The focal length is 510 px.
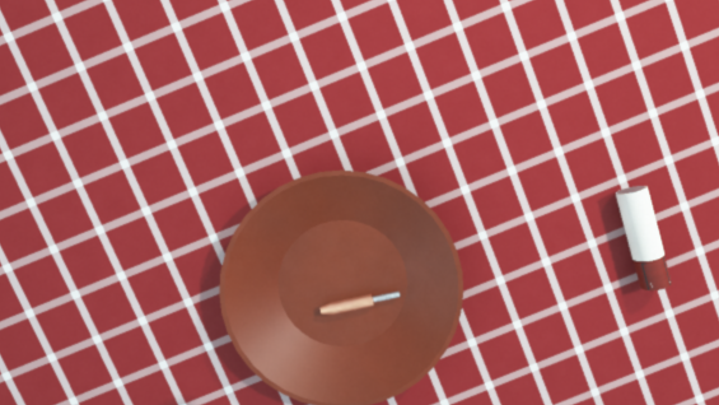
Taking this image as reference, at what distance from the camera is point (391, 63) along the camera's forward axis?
32.0cm

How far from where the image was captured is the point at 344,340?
0.336 meters

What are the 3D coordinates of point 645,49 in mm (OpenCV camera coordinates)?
(182, -97, 320)

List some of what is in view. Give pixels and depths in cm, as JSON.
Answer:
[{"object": "battery", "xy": [644, 238], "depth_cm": 31.6}, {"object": "plug", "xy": [355, 303], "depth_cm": 32.5}, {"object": "plate", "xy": [334, 261], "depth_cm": 33.0}]

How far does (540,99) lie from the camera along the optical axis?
32.3cm

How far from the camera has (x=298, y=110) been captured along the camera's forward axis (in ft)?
1.059

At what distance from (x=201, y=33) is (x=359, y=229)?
0.515 feet

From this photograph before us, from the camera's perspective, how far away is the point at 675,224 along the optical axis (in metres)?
0.333

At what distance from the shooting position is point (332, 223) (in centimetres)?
32.7

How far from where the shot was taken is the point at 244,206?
33.0cm

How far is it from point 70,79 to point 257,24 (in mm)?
122

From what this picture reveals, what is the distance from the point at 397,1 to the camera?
31.6cm

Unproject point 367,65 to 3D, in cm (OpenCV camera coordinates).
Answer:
(0.5, -8.6, 32.0)

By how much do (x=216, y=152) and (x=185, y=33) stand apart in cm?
7.5

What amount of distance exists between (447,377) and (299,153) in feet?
0.587
